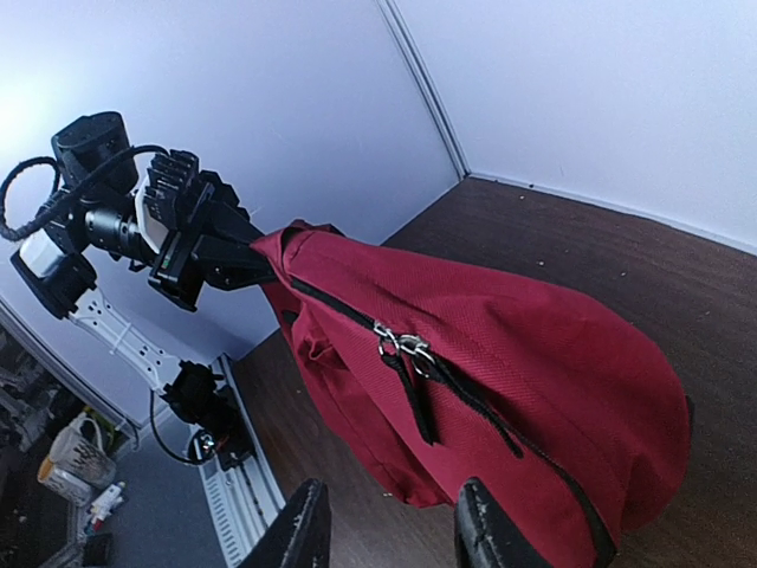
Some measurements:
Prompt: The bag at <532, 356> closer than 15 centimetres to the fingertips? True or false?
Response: true

